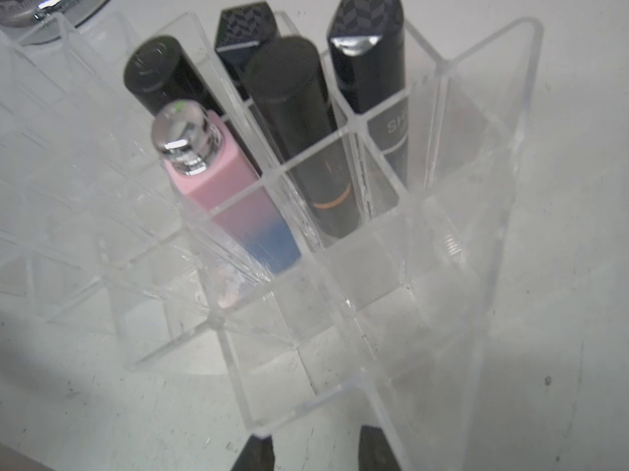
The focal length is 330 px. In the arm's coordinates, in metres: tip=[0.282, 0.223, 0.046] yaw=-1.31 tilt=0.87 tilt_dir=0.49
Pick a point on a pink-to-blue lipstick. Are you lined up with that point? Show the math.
Pink-to-blue lipstick: at (232, 200)
Where the gripper would land, going straight down: (334, 432)
Gap right in the picture ≈ -0.017 m
Gap up in the picture ≈ 0.061 m
Picture right, in the arm's axes = (cos(yaw), sin(yaw)) = (cos(-1.31), sin(-1.31)) = (0.258, -0.966)
Picture up, in the arm's axes = (-sin(yaw), cos(yaw)) = (0.966, 0.258)
Move = gap right × picture right + gap up × picture up = -0.017 × (0.258, -0.966) + 0.061 × (0.966, 0.258) = (0.055, 0.032) m
Goal = tip + move = (0.282, 0.223) + (0.055, 0.032) = (0.337, 0.255) m
Distance to move = √(0.055² + 0.032²) = 0.064 m
Lined up (within 0.02 m)? 0.064 ≥ 0.02, so no
